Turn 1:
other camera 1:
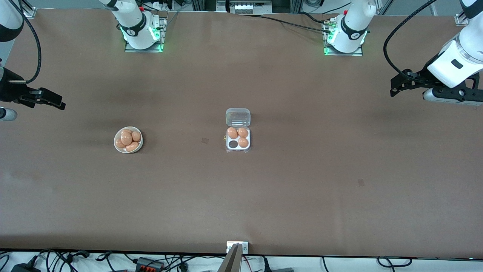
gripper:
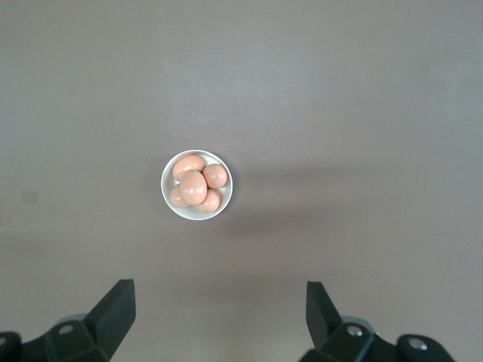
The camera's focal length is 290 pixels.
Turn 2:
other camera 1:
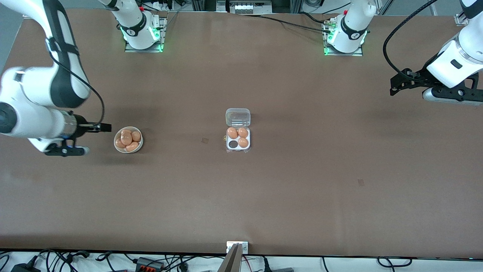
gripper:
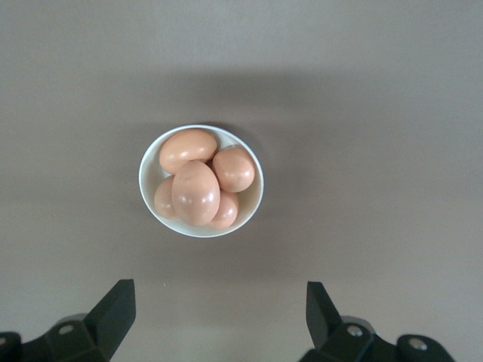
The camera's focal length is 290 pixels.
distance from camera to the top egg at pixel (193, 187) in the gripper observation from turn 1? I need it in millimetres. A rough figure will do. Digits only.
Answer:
466
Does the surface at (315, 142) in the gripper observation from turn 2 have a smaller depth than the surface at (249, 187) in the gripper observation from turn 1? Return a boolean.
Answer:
True
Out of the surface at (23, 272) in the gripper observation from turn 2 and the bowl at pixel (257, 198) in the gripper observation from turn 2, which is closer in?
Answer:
bowl at pixel (257, 198) in the gripper observation from turn 2
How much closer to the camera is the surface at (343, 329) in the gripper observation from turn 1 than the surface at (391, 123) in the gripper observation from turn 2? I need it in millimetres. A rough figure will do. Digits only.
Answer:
198
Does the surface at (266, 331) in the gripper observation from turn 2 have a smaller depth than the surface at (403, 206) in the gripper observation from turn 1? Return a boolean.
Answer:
True
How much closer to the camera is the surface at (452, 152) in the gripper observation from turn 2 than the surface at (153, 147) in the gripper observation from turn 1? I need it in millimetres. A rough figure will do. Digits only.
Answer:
204
